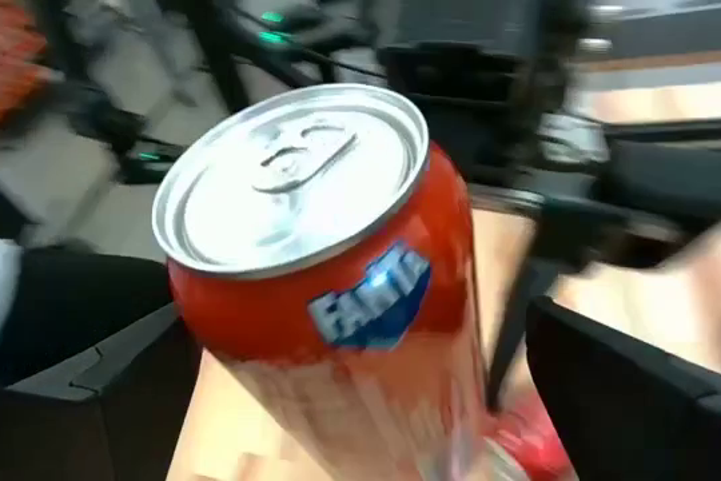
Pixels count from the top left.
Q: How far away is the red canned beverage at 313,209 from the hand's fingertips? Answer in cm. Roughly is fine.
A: 4 cm.
